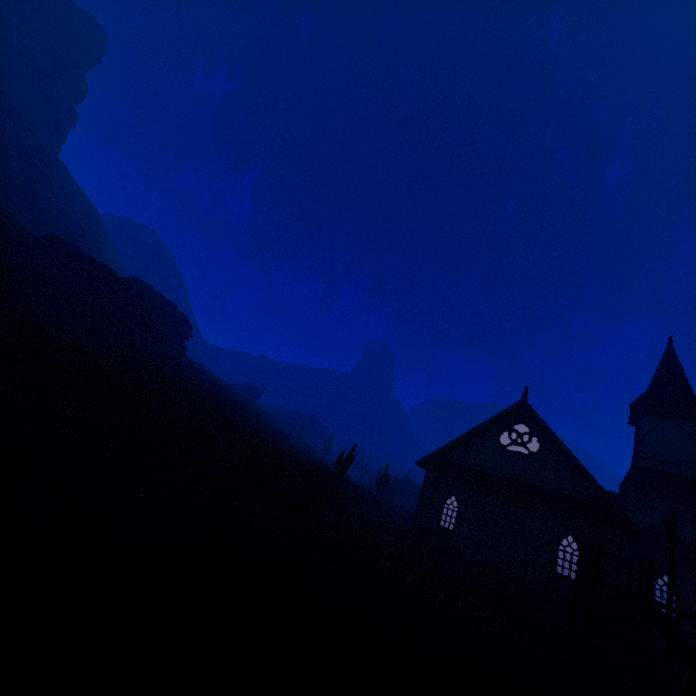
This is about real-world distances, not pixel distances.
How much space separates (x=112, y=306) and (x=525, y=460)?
108 feet

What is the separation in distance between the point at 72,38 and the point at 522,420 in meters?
84.1

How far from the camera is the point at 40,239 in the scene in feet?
103

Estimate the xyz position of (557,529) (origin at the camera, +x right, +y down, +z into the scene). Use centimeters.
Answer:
(1059, 916, 1761)

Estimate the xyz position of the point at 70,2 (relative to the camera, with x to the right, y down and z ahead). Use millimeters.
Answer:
(-44737, -55594, 56031)

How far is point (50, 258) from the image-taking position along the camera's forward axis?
28.4 metres

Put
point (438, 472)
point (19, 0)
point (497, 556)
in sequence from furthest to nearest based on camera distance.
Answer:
point (19, 0) > point (438, 472) > point (497, 556)

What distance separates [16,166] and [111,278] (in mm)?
25420

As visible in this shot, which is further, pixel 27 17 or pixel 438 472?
pixel 27 17

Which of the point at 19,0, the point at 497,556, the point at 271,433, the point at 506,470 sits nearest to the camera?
the point at 497,556

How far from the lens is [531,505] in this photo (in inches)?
736

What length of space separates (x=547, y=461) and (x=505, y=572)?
6.18 metres

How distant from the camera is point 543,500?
59.4 feet

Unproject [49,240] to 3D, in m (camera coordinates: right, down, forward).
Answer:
(-26.69, -9.58, 31.11)

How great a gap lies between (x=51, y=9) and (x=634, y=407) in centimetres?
9238

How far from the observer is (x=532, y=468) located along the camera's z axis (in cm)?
1948

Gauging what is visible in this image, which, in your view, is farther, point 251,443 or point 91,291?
point 91,291

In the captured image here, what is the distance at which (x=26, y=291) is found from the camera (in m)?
21.5

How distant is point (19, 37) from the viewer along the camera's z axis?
50156 mm

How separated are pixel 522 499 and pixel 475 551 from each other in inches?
151

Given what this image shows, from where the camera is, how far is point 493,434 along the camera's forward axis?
2147cm

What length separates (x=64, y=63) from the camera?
177ft

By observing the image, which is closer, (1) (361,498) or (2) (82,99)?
(1) (361,498)
